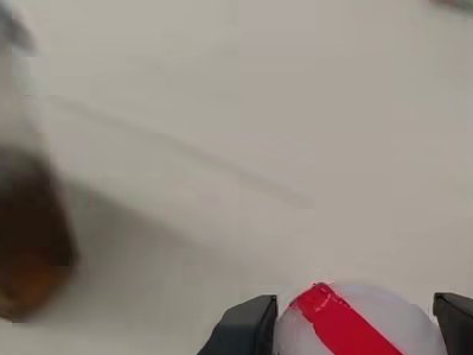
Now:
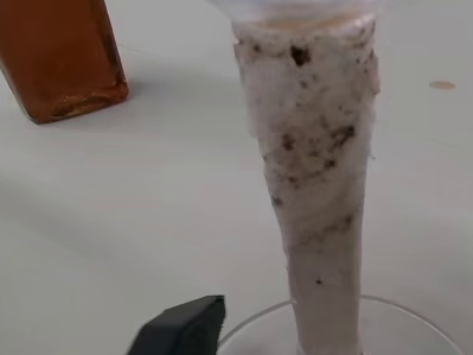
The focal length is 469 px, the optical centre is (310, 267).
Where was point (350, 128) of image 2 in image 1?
moved
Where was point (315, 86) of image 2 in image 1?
moved
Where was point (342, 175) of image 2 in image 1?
moved
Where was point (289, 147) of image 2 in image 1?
moved
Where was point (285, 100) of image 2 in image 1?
moved
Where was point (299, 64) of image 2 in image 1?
moved
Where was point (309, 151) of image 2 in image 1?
moved
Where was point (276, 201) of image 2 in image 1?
moved
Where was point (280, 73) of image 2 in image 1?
moved
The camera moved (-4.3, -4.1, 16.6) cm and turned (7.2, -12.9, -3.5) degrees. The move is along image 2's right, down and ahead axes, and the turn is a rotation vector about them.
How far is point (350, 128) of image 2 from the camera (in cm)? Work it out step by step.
In image 1: it moved, so can't triangulate
Depth by eye ~ 6.7 cm
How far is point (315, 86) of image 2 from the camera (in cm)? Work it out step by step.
In image 1: it moved, so can't triangulate
Depth by eye ~ 6.0 cm
